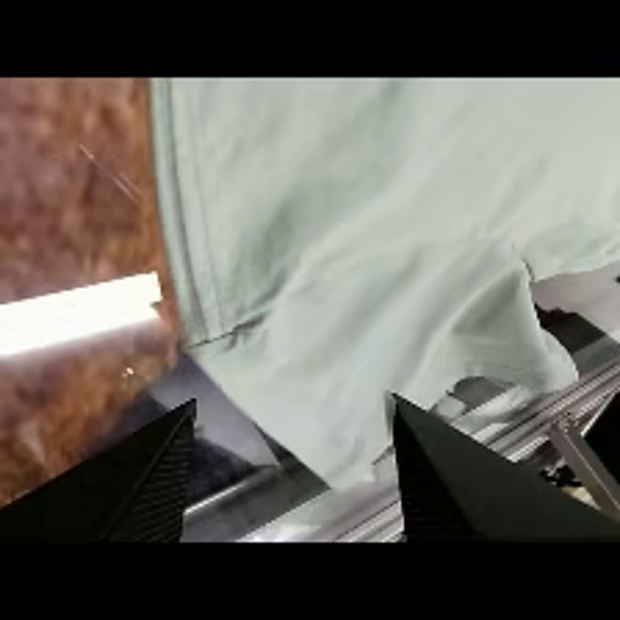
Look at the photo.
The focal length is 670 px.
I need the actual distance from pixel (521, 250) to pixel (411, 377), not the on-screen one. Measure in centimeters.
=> 9 cm.
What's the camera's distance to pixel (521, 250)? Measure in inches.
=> 15 in.
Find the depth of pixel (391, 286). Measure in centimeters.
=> 31 cm.
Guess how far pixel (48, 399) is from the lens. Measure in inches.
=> 9 in.
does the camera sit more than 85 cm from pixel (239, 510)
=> No.
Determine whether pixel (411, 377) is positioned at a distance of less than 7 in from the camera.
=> No.
